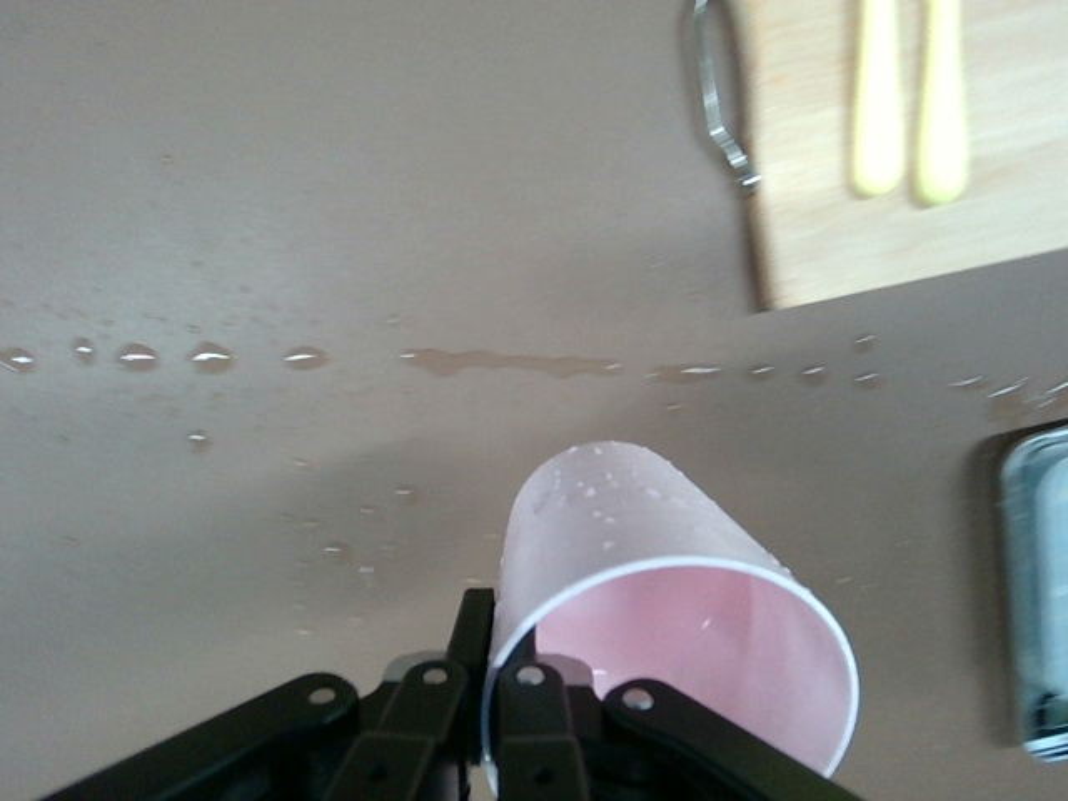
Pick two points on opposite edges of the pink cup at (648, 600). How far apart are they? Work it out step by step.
Real size ≈ 6.9 cm
Edges: (501, 585), (835, 621)
Size in the image = √((835 - 501)² + (621 - 585)²) = 336 px
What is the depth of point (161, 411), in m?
0.328
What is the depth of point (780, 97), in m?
0.307
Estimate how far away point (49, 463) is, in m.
0.329
